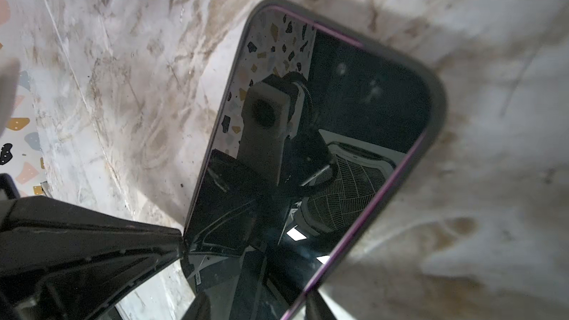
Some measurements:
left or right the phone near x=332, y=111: right
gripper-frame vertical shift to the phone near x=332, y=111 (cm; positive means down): -7
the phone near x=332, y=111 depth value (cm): 8
